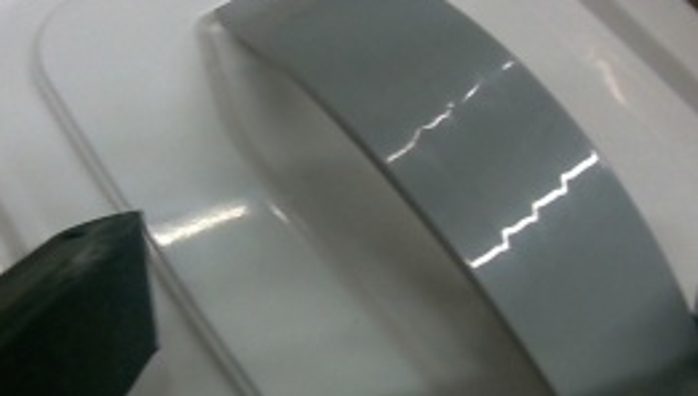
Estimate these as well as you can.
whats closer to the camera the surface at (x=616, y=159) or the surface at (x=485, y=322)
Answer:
The surface at (x=485, y=322)
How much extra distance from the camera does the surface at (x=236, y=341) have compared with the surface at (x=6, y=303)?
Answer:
5 centimetres
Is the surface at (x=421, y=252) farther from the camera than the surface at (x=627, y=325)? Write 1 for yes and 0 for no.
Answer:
1
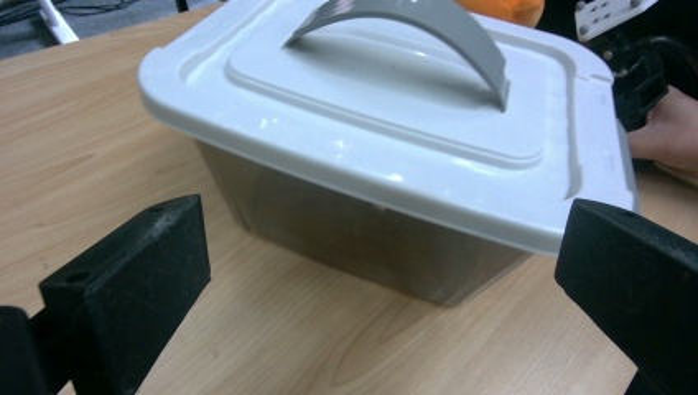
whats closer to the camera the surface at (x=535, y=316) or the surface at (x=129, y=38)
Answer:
The surface at (x=535, y=316)
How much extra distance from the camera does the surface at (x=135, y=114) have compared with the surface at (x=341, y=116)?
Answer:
18 centimetres
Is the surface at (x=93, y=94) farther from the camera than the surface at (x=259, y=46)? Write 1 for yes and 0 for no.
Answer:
1
